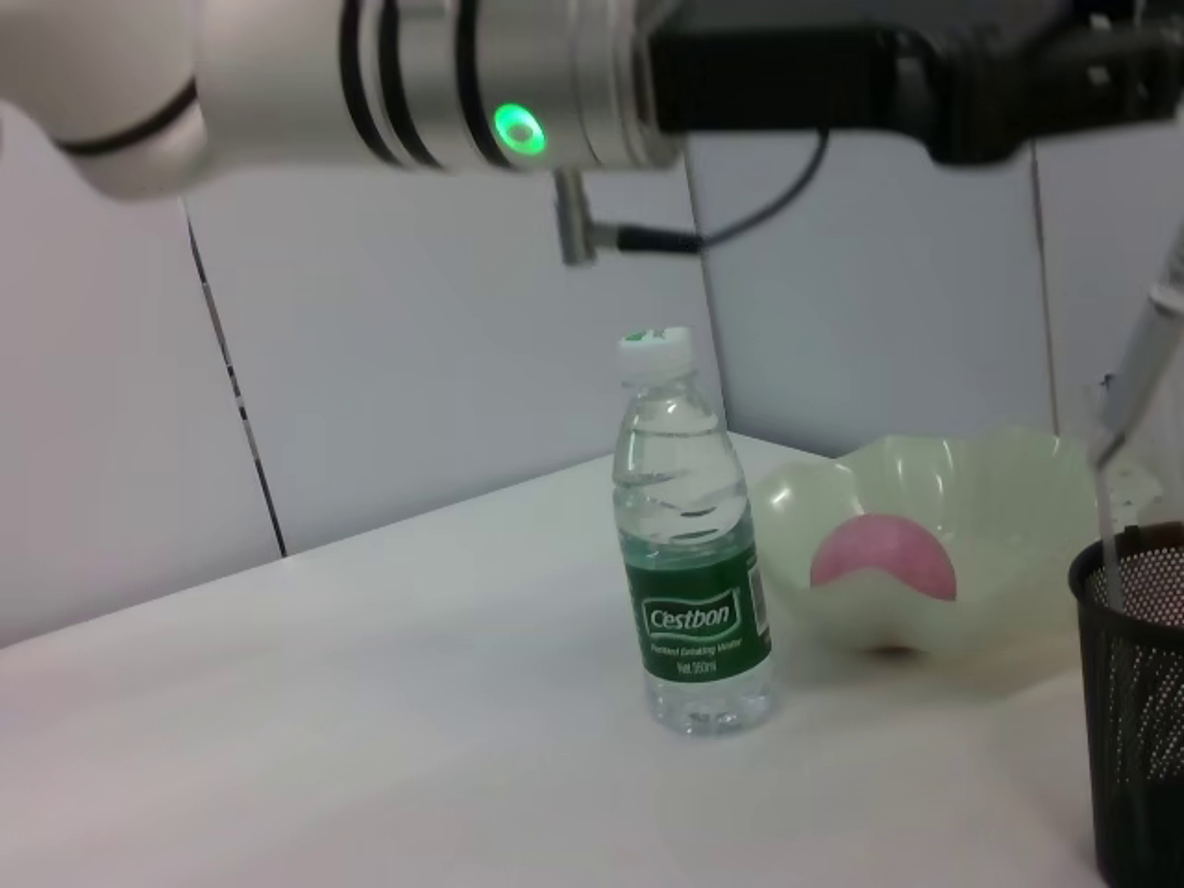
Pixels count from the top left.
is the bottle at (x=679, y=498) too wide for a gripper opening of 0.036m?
yes
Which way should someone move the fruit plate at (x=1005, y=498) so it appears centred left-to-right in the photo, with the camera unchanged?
left
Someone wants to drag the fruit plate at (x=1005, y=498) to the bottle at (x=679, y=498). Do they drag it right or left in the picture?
left
